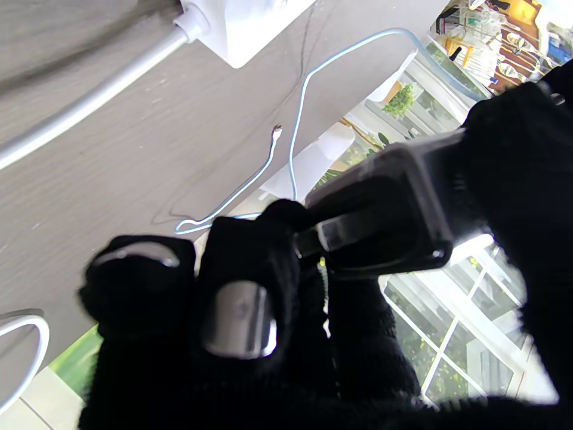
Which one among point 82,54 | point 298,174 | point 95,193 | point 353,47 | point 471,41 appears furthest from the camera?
point 471,41

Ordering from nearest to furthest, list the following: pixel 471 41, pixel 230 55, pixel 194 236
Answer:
pixel 230 55
pixel 194 236
pixel 471 41

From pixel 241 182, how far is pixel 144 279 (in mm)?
434

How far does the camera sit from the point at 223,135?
30.3 cm

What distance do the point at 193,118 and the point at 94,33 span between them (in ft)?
0.364

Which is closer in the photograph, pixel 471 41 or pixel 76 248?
pixel 76 248

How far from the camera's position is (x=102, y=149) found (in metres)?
0.180

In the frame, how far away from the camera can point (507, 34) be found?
7.093 feet

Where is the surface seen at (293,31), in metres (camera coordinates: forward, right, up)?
(0.263, 0.005, 0.149)

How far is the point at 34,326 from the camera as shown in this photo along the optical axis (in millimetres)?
265

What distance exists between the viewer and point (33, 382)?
40.7 cm

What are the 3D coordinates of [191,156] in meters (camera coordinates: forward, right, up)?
(0.283, -0.083, 0.052)

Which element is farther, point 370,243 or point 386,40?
point 386,40

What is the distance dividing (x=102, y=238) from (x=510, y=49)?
2.658m

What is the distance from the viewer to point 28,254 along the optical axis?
192 millimetres

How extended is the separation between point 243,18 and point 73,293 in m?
0.278

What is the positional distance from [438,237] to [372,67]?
0.602 m

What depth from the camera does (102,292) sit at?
0.200ft

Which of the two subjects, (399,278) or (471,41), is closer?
(399,278)

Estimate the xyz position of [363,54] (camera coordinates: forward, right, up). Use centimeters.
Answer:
(49.8, 11.6, 24.3)

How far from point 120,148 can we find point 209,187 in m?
0.194

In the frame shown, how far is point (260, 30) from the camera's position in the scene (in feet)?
0.521

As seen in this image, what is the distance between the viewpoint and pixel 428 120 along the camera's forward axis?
0.864 m
